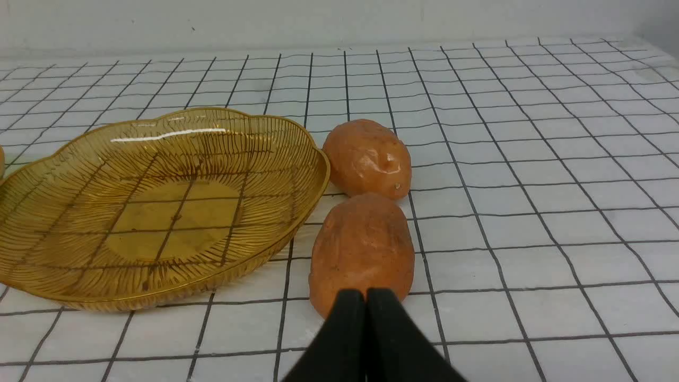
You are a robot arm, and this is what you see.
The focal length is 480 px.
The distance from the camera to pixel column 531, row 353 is 274 mm.
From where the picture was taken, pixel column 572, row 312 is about 296 mm away.
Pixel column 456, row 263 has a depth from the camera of 335 mm.
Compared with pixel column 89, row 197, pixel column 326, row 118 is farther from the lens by 120 mm.
